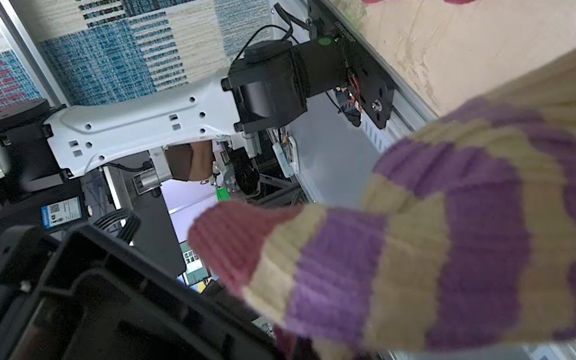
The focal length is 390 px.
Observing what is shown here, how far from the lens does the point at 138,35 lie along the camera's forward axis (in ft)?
2.301

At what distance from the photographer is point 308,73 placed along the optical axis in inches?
17.86

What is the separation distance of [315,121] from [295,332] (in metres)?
0.651

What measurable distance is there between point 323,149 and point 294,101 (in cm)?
28.5

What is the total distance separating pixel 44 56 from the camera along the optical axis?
65.8 centimetres

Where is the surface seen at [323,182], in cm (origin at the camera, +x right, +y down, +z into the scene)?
(7.6, -0.1, 81.3)

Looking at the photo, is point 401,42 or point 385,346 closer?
point 385,346

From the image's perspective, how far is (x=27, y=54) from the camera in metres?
0.637

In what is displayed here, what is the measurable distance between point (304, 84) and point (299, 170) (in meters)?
0.530

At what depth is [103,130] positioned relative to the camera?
1.438 feet

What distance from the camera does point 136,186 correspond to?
96.7cm

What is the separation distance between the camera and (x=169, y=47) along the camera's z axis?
74.0cm

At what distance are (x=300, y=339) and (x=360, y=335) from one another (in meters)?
0.016

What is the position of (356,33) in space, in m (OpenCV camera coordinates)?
(0.080, -0.161, 0.435)

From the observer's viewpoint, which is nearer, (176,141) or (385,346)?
(385,346)

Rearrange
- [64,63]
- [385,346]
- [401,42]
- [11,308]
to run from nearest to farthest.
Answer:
[385,346]
[11,308]
[401,42]
[64,63]

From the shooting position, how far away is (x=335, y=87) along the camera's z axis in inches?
19.03
